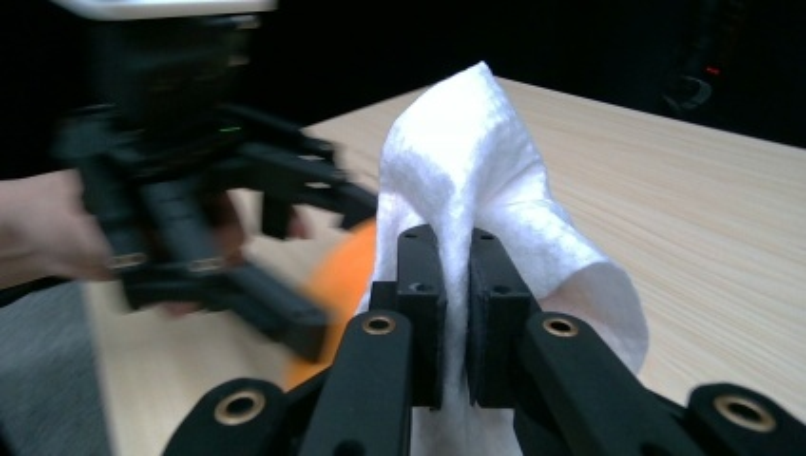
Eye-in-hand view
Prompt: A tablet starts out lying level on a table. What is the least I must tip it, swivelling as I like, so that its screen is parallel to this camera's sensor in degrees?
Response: Approx. 54 deg.

